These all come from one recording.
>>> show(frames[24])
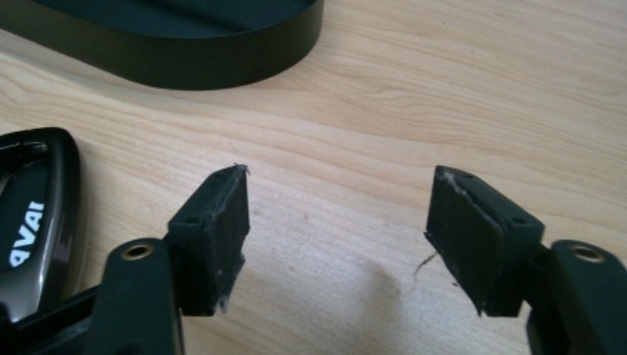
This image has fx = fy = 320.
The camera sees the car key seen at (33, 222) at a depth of one hundred nine millimetres.
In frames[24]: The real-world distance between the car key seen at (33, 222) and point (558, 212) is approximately two hundred twelve millimetres.
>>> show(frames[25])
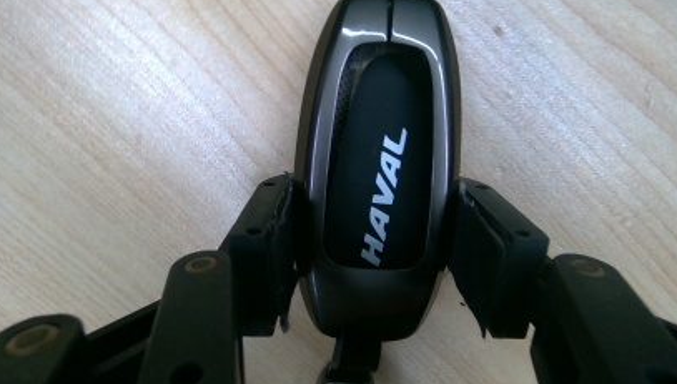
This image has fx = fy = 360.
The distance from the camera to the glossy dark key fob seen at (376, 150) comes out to eighty millimetres.
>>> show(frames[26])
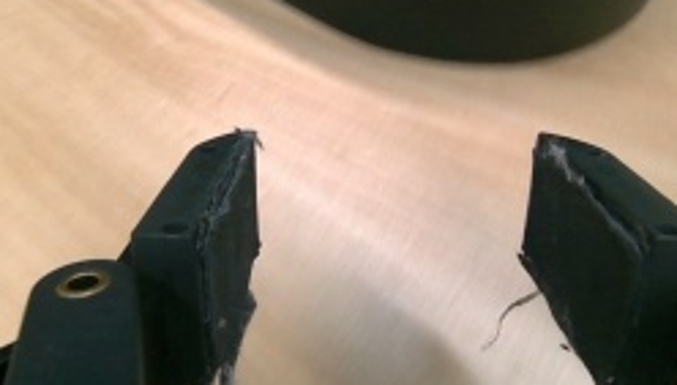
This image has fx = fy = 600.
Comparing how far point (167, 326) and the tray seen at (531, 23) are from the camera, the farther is the tray seen at (531, 23).
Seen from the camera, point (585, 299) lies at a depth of eighty-three millimetres.
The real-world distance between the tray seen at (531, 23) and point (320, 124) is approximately sixty-three millimetres.
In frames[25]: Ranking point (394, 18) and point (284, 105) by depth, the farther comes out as point (284, 105).
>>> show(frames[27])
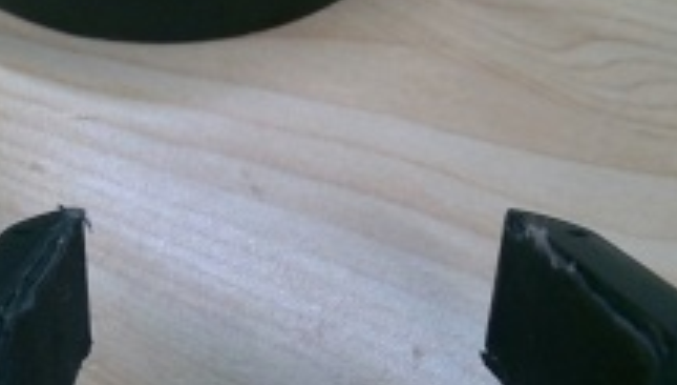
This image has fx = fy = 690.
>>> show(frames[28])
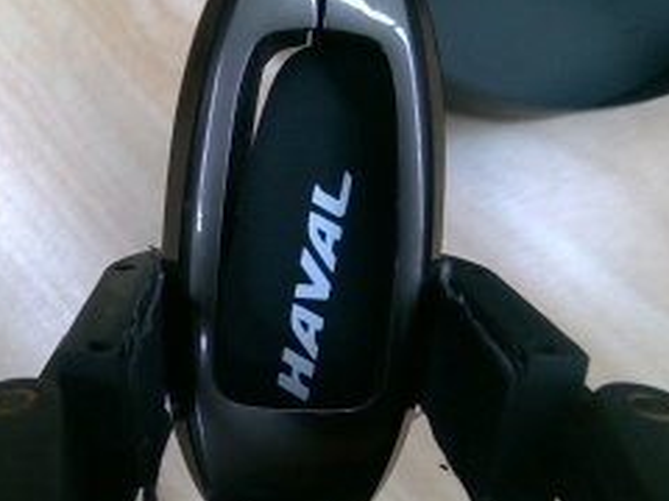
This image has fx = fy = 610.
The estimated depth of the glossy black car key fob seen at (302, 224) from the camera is eighty-one millimetres.
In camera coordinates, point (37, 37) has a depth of one hundred fifty-six millimetres.
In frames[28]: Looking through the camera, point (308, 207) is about eighty-one millimetres away.
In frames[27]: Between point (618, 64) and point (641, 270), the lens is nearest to point (641, 270).
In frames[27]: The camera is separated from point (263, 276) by one hundred thirty-five millimetres.
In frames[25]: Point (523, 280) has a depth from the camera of sixty-eight millimetres.
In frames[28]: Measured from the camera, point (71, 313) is one hundred sixty-five millimetres away.
